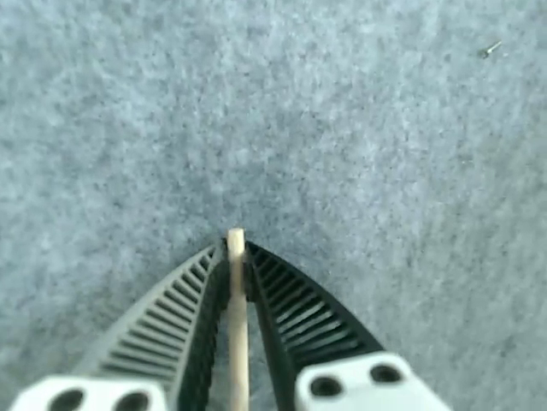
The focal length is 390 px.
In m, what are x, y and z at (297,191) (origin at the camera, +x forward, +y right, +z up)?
(0.117, 0.010, 0.003)

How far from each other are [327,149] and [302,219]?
0.074ft

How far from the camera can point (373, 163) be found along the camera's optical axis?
0.408ft

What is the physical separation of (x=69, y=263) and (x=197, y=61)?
0.06 metres

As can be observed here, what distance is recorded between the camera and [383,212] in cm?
13.1

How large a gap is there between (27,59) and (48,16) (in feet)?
0.03

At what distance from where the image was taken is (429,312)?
153mm

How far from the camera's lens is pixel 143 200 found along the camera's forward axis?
0.10m

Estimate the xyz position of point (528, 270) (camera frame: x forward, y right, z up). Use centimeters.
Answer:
(17.1, 11.5, -3.0)

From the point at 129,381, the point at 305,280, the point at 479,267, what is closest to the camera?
the point at 129,381

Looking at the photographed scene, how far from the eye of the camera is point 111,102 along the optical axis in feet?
0.31

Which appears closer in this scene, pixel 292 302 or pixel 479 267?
pixel 292 302

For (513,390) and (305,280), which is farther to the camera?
(513,390)

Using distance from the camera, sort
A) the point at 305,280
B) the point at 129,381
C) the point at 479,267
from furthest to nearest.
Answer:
1. the point at 479,267
2. the point at 305,280
3. the point at 129,381

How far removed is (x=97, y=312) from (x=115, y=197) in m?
0.03

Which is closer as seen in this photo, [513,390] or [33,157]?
[33,157]

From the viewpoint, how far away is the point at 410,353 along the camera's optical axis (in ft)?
0.51

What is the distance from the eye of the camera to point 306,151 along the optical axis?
115mm

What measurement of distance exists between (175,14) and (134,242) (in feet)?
0.19

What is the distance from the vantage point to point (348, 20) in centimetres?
11.0

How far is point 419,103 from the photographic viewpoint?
0.414 feet

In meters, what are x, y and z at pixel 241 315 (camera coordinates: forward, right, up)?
(0.114, -0.007, -0.033)
